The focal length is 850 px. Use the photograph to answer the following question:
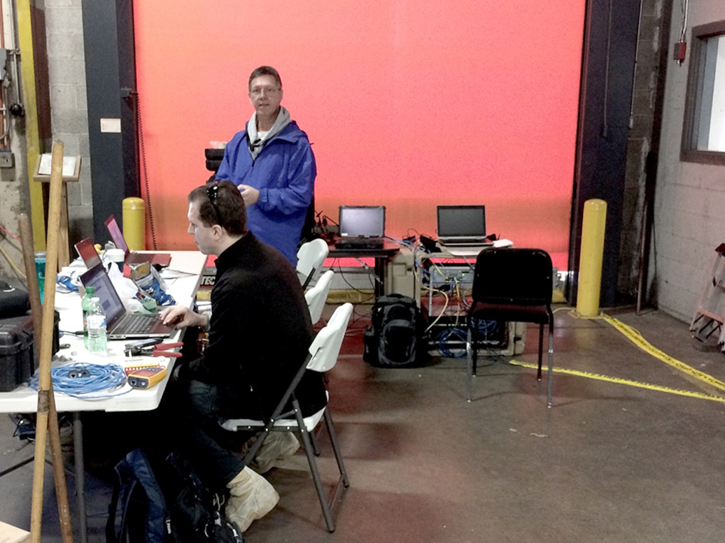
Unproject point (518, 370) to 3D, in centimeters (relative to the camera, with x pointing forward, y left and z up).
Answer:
(497, -91, -58)

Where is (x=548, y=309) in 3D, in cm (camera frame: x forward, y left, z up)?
(441, -96, -20)

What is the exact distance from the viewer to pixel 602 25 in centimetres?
633

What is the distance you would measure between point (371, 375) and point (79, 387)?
2.63 m

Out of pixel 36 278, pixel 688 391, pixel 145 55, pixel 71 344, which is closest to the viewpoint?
pixel 36 278

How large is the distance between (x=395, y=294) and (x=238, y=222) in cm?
241

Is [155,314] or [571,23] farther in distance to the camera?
[571,23]

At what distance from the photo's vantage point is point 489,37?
21.4ft

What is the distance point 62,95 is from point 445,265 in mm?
3254

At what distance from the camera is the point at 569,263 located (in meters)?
6.68

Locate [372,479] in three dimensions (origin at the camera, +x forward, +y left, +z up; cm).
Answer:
(344, -4, -85)

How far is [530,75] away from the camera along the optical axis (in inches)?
259

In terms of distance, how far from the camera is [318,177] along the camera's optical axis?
6.68 m

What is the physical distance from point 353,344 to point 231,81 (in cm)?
232

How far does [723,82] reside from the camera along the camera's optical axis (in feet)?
20.1

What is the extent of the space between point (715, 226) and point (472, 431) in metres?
2.86

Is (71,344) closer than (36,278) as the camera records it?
No

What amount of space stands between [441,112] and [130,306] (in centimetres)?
389

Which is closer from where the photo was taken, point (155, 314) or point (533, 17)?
point (155, 314)

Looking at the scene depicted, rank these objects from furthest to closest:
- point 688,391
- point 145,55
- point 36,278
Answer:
1. point 145,55
2. point 688,391
3. point 36,278

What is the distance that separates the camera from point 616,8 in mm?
6330

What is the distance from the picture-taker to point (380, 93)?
6.57 metres

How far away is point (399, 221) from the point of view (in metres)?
6.71
